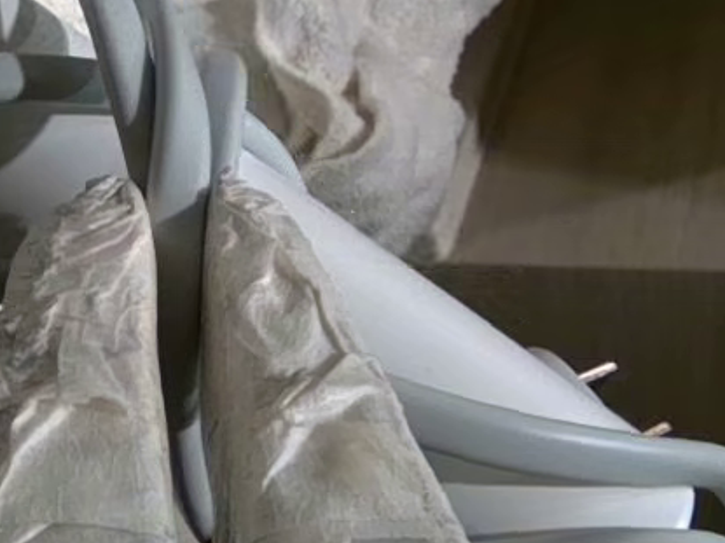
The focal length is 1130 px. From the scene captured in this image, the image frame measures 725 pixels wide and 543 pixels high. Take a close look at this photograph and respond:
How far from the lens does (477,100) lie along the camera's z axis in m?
0.576

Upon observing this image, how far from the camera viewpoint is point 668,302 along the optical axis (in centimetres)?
51.1

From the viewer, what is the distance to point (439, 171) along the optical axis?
419 mm

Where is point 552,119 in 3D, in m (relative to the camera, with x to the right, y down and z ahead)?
(0.085, -0.073, 0.575)

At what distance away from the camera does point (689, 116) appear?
55.7 cm

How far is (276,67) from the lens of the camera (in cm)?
35.6

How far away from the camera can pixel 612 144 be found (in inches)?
21.83

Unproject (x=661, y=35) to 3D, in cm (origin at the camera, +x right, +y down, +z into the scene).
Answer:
(13.9, -11.5, 60.0)

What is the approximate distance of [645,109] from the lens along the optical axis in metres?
0.567

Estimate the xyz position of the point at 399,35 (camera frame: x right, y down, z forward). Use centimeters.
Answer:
(1.1, -8.7, 43.0)

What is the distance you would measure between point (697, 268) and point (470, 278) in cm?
9.1

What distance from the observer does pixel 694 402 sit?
546mm

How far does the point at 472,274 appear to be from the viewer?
529mm
